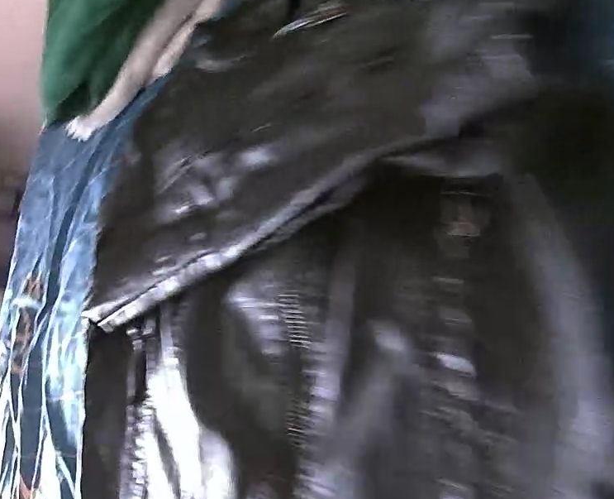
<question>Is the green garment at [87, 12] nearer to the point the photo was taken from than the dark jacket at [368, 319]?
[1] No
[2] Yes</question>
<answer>1</answer>
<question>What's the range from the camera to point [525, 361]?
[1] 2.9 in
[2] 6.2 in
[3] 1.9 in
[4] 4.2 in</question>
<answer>2</answer>
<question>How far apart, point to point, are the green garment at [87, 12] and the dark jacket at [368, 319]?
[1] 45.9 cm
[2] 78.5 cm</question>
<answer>1</answer>
